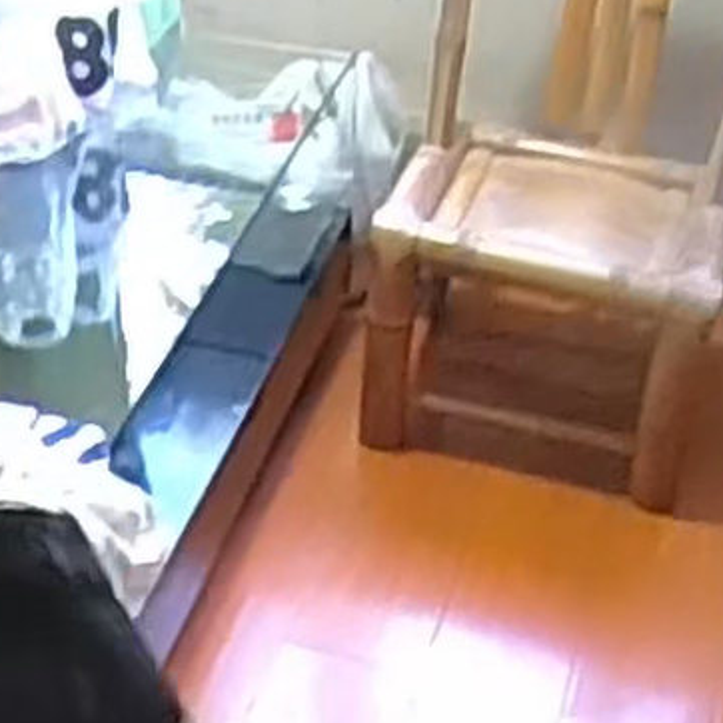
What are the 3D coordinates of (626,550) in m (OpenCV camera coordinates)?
(0.324, 0.231, 1.821)

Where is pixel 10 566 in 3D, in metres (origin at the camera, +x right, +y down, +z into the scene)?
(-0.053, 0.031, 0.224)

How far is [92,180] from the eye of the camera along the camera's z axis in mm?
1724

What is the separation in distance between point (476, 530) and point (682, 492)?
0.872ft

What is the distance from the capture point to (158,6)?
1793 mm

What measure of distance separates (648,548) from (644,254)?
355mm

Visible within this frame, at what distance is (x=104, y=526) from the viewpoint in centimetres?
107.9

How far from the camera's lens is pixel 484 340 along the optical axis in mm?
2076

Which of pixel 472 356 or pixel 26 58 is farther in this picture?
pixel 472 356

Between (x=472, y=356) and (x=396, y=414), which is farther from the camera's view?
(x=472, y=356)

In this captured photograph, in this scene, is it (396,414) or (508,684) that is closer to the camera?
(508,684)

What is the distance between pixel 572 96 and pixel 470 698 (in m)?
0.800

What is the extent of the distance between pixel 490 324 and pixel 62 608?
1.856 metres

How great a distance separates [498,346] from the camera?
6.723 feet

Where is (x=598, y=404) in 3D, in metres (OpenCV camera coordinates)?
(0.295, 0.054, 1.867)

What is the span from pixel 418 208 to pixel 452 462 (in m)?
0.348

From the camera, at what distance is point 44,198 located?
64.75 inches

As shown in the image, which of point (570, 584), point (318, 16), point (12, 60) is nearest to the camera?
point (12, 60)

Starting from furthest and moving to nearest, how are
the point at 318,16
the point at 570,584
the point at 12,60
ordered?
the point at 318,16, the point at 570,584, the point at 12,60

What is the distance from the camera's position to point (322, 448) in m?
1.979

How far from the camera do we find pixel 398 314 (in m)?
1.820

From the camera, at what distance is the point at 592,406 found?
6.154 ft

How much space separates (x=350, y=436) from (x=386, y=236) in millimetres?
311
